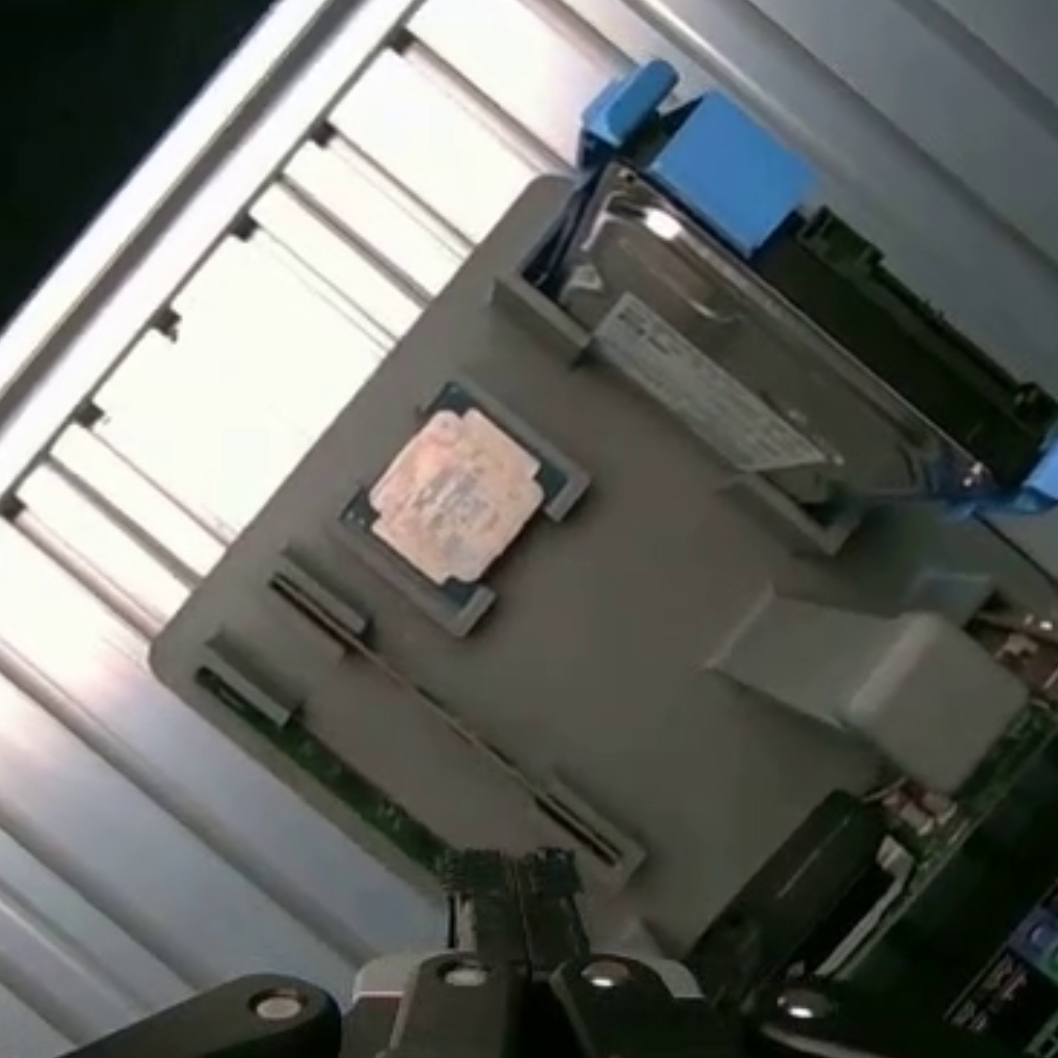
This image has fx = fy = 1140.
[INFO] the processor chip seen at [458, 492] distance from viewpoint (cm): 35
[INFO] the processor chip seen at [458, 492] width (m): 0.04
